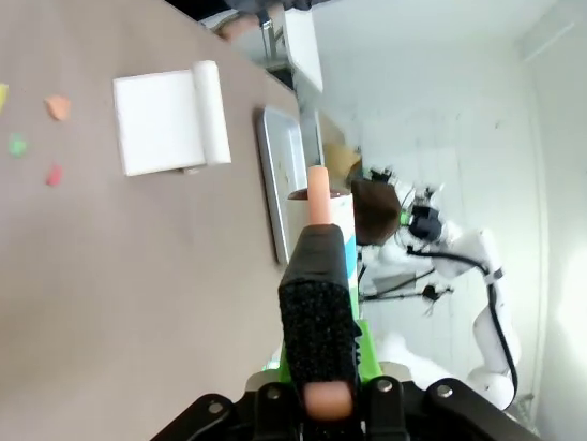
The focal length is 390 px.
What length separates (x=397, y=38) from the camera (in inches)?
137.81

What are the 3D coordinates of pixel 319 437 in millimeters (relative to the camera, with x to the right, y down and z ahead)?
(7, 62, 99)

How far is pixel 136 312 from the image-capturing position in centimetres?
37.1

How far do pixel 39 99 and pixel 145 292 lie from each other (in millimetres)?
225

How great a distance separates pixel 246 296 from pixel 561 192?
3.34m

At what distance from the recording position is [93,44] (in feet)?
1.08

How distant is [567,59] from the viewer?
2375mm

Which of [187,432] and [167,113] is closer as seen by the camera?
[187,432]

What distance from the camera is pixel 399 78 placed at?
12.431 ft

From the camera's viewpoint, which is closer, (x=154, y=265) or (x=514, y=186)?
(x=154, y=265)

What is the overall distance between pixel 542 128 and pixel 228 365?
3.74 m

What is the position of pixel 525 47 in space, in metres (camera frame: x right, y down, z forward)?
(2.276, -1.767, 3.117)

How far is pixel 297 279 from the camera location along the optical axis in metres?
0.10

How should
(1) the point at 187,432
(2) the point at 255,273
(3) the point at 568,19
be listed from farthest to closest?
(3) the point at 568,19 → (2) the point at 255,273 → (1) the point at 187,432

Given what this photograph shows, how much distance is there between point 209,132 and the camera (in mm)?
394

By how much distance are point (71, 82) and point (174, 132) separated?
124mm

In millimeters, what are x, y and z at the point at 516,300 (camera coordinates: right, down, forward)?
(2380, 826, 3588)

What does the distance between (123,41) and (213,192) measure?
26.5 cm

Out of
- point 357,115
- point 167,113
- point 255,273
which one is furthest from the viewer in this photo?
point 357,115

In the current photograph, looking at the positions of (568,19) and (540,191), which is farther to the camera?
(540,191)

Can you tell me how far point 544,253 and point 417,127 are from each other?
187.2cm

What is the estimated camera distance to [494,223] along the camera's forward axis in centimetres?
362.2

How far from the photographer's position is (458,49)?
3.51m
